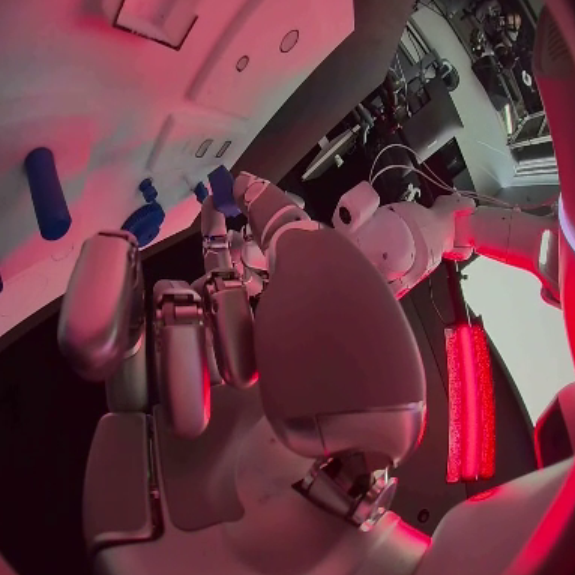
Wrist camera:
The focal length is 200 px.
Which has the lower depth value, point 105,99 or point 275,150?
(a) point 275,150
(b) point 105,99
Answer: b
Please determine how far apart point 275,150 and point 266,42 are.
(a) 29.0 cm
(b) 13.3 cm
Answer: a
Estimate how far from the lens point 90,108 is.
(a) 11.2 cm
(b) 5.6 cm
Answer: b
What's the range from the camera to point 140,201?
(a) 17.0 cm
(b) 31.1 cm
Answer: a
Point 213,153 vs point 152,179, which is nearer the lens?
(a) point 152,179
(b) point 213,153
Answer: a
Point 266,42 is how far from the camera?
(a) 10.9 cm
(b) 15.9 cm
(c) 7.5 cm
Answer: a
How far is point 152,179 located from point 105,99?
(a) 10.4 cm
(b) 5.6 cm
Answer: a
